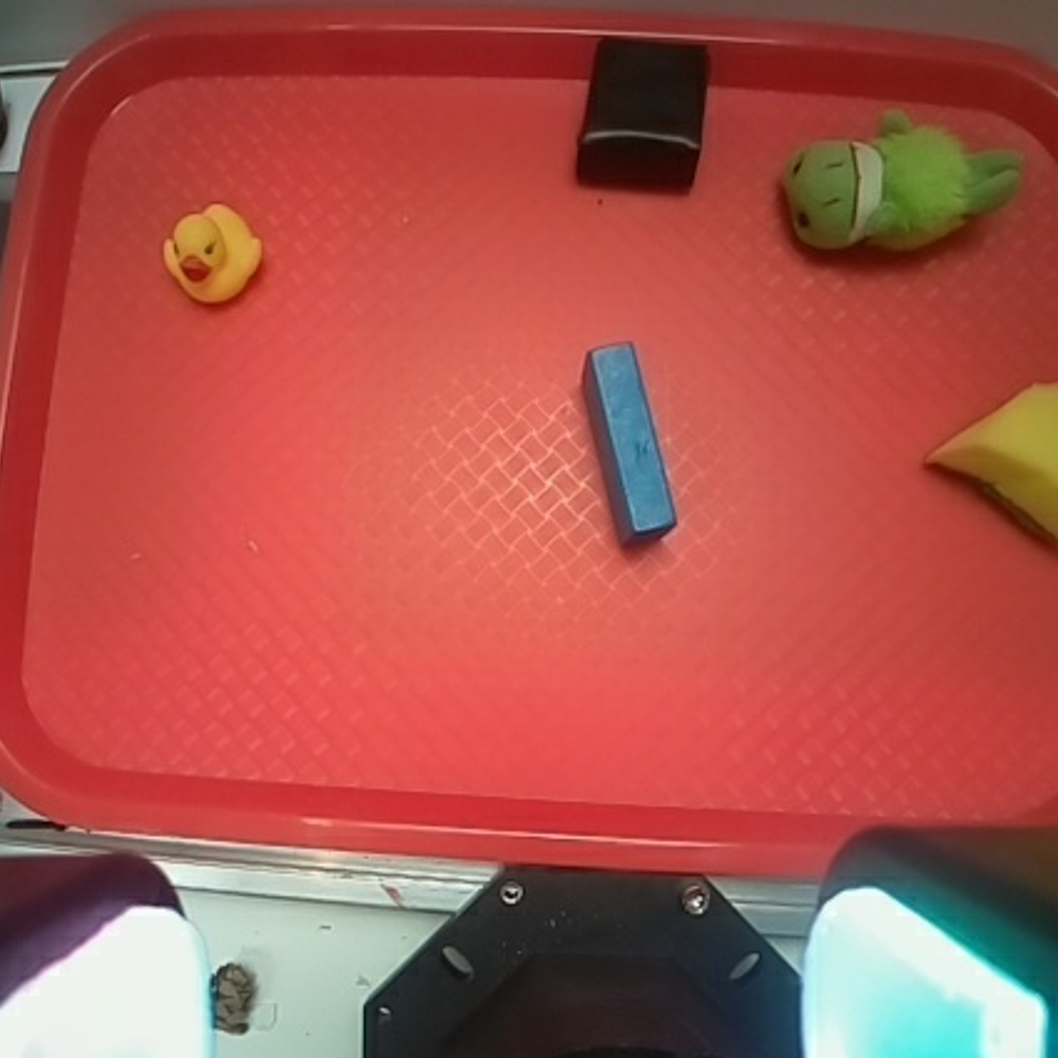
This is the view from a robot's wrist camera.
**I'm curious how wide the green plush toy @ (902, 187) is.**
Edge to edge, the green plush toy @ (902, 187) spans 6.5 centimeters.

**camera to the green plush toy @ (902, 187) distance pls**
The camera is separated from the green plush toy @ (902, 187) by 26.2 centimeters.

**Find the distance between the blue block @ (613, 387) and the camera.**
The photo places the blue block @ (613, 387) at a depth of 26.6 centimeters.

